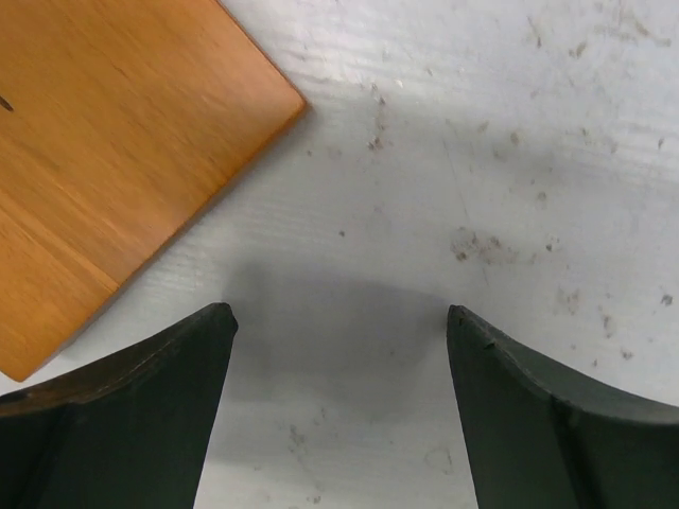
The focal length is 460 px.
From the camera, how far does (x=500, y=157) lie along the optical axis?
13.8 cm

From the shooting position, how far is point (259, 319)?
154 millimetres

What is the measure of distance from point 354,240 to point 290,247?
2.1cm

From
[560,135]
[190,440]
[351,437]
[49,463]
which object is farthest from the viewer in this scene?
[351,437]

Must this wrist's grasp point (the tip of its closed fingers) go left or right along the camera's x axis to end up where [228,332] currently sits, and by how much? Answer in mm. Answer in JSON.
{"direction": "left", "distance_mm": 35}

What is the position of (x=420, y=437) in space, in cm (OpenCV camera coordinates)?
(2.9, 6.6, 16.3)

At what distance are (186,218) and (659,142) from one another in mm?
141

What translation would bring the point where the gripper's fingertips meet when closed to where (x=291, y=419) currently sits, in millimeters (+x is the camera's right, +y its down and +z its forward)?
(-17, 40, 14)

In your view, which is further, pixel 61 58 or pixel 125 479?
pixel 61 58

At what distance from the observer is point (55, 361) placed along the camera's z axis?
160 millimetres

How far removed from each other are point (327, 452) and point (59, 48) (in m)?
0.148

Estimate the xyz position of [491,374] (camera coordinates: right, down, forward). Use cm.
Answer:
(3.3, 2.6, 9.8)

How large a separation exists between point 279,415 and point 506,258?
0.095 meters

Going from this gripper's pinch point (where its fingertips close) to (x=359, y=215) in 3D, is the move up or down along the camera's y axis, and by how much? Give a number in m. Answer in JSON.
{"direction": "up", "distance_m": 0.031}

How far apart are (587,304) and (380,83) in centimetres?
9.8

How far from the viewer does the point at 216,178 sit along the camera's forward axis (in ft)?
0.405

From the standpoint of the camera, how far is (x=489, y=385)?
10.0 cm

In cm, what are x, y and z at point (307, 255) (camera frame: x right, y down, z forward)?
(-1.0, 0.0, 14.7)

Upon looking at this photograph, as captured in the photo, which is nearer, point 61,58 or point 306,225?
point 61,58

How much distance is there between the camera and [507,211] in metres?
0.142

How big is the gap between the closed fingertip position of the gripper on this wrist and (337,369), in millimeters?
22

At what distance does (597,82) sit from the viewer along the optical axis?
0.431ft

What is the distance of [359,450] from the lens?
0.165 m

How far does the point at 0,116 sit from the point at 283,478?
14.5 centimetres

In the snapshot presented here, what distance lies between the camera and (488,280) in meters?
0.148

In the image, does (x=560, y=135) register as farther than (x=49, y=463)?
Yes

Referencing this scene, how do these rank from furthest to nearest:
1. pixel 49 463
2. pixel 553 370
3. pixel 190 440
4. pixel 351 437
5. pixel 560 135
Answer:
pixel 351 437, pixel 560 135, pixel 190 440, pixel 553 370, pixel 49 463
